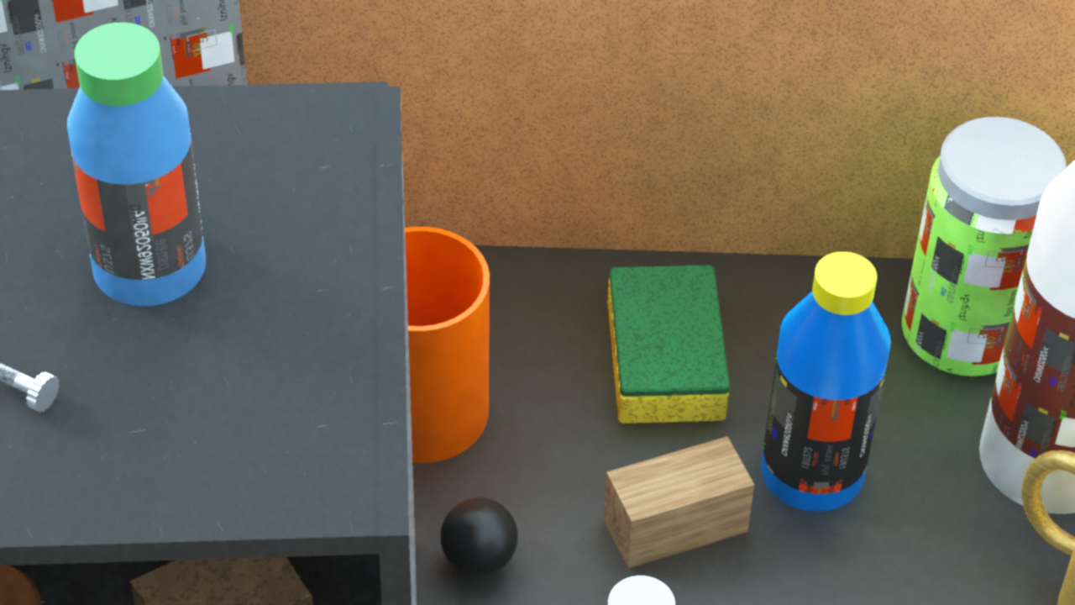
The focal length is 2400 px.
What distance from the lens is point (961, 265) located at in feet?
4.149

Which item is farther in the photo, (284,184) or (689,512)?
(689,512)

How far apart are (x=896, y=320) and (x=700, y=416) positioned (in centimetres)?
13.8

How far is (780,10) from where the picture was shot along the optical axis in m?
1.252

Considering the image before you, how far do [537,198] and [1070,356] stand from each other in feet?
1.082

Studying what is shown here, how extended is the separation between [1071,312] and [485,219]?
36.3 cm

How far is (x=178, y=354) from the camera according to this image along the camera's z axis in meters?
0.909

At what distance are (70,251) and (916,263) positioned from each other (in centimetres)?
53.1

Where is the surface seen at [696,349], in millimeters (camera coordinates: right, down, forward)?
(86, 26, 1302)

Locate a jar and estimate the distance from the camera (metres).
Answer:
(976, 241), 1.248 metres

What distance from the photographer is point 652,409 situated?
50.99 inches

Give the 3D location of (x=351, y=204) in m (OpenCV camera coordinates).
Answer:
(-0.075, -0.039, 0.963)

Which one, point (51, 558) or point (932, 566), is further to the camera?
point (932, 566)

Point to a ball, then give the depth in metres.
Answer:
(479, 536), 1.209 metres

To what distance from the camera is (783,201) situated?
1358 millimetres

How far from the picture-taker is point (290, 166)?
0.976m

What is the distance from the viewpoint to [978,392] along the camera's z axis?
132.4cm

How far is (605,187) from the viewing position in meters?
1.353
